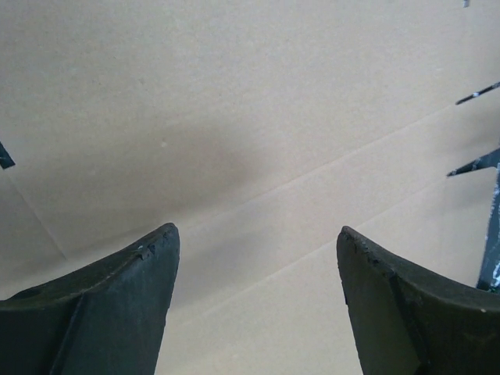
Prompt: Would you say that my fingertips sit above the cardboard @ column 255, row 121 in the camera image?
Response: No.

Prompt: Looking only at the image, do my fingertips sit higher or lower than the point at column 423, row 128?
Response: In the image, the fingertips appear lower than the point at column 423, row 128.

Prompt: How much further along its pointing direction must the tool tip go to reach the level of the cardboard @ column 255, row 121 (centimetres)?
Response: Still 5.2 cm.

